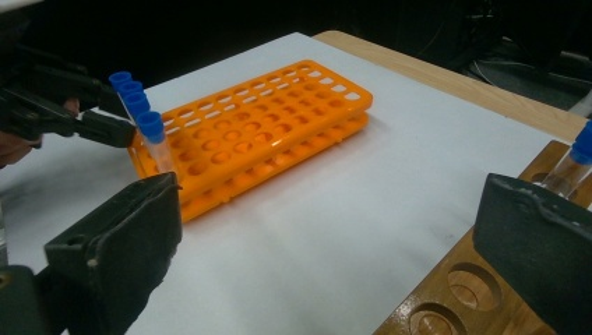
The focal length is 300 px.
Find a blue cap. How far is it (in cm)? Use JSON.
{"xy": [148, 122], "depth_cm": 20.7}
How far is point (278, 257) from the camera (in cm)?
25.1
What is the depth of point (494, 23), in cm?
164.2
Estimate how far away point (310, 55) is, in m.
0.517
